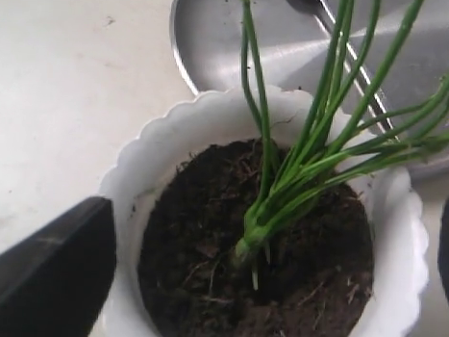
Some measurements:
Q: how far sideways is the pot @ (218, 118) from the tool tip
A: 0.03 m to the left
